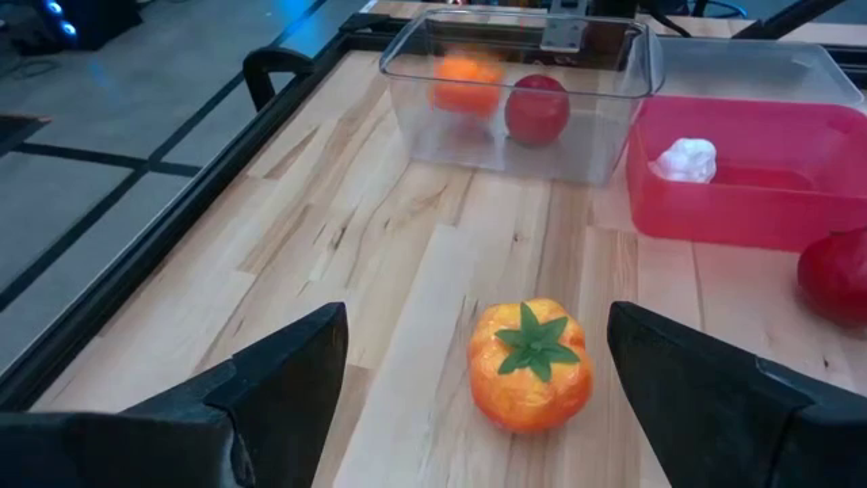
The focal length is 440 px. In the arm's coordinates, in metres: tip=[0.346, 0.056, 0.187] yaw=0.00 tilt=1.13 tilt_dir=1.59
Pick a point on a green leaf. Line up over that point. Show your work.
Green leaf: pixel (510, 336)
Spot straight below the gripper: below the image
Error right in the image ≈ 0.026 m
Error up in the image ≈ 0.075 m
Image right, in the arm's axes = (cos(yaw), sin(yaw)) = (cos(0.00), sin(0.00)) = (1.000, 0.000)
Image up, in the arm's axes = (-sin(yaw), cos(yaw)) = (0.000, 1.000)
Move = error right × image right + error up × image up = 0.026 × (1.000, 0.000) + 0.075 × (0.000, 1.000) = (0.026, 0.075) m
Target = tip + move = (0.346, 0.056) + (0.026, 0.075) = (0.372, 0.131) m
Distance to move = √(0.026² + 0.075²) = 0.079 m
Lined up before the move (within 0.02 m)? 0.079 ≥ 0.02, so no
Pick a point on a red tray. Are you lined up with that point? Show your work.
Red tray: pixel (783, 195)
Spot straight below the gripper: below the image
Error right in the image ≈ 0.235 m
Error up in the image ≈ 0.187 m
Image right, in the arm's axes = (cos(yaw), sin(yaw)) = (cos(0.00), sin(0.00)) = (1.000, 0.000)
Image up, in the arm's axes = (-sin(yaw), cos(yaw)) = (0.000, 1.000)
Move = error right × image right + error up × image up = 0.235 × (1.000, 0.000) + 0.187 × (0.000, 1.000) = (0.235, 0.187) m
Target = tip + move = (0.346, 0.056) + (0.235, 0.187) = (0.581, 0.243) m
Distance to move = √(0.235² + 0.187²) = 0.300 m
Lined up (within 0.02 m)? 0.300 ≥ 0.02, so no
